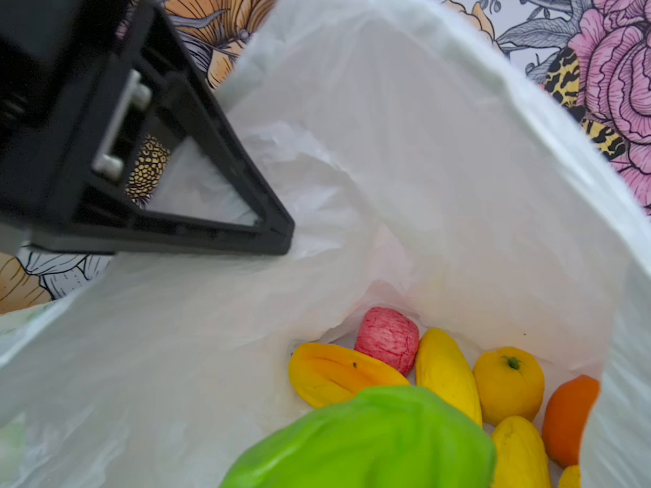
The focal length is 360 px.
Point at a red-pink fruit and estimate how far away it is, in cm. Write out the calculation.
Location: (388, 334)
Edge pixels: (362, 323), (416, 351)
Apparent span = sqrt((416 - 362)^2 + (351 - 323)^2) = 61 px
Physical span ≈ 5.7 cm
Distance from the camera = focal length * physical span / apparent span = 360 * 5.7 / 61 = 33.6 cm
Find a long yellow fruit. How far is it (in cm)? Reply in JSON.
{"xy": [442, 367], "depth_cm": 30.9}
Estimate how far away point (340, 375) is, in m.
0.313
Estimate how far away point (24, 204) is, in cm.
8.4
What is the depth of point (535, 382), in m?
0.300
